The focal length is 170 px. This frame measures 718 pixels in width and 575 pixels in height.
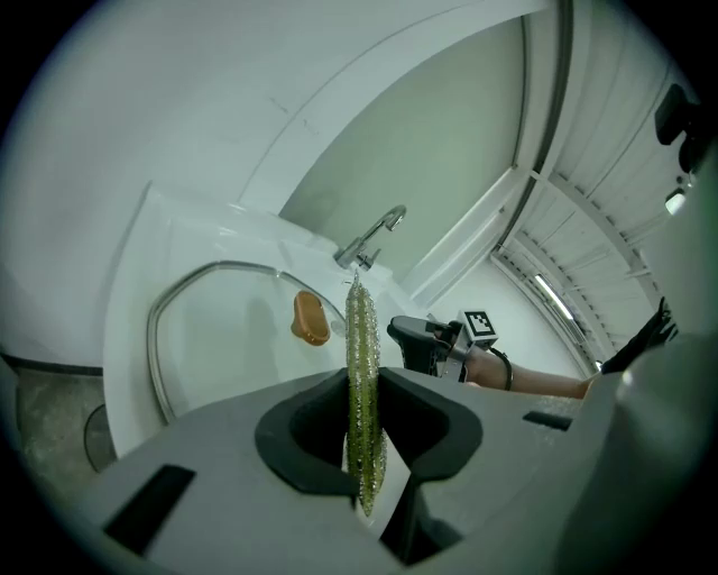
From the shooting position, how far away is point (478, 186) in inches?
47.81

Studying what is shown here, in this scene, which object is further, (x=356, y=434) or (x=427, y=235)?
(x=427, y=235)

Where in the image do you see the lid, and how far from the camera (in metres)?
(226, 327), 0.164 metres

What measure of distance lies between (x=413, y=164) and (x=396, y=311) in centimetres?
67.9

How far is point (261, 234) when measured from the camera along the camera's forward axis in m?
0.331

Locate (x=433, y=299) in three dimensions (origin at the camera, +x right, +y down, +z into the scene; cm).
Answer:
(147.5, 23.6, 326.4)

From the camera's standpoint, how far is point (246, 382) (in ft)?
0.451

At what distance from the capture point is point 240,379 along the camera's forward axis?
0.136 meters

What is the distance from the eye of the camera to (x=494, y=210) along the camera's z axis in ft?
4.606

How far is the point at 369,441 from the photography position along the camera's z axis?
0.257ft

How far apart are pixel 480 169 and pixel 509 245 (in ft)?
10.990

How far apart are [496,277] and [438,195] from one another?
447.2 cm

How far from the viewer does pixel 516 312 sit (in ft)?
12.326

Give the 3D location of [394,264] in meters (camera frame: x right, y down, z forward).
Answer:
(0.278, -0.191, 1.371)

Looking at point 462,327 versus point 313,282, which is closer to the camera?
point 462,327

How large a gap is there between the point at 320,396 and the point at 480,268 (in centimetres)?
533.7

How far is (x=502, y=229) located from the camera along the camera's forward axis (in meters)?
2.590

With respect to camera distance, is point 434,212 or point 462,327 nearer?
point 462,327
